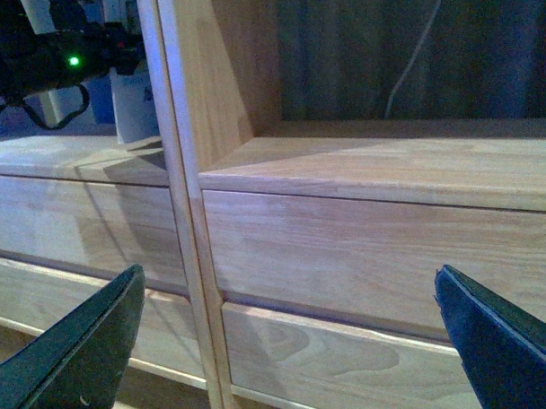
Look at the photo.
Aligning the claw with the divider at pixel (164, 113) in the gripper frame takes 0.10 metres left and 0.04 metres down.
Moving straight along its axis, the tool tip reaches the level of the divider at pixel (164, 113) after 0.28 metres.
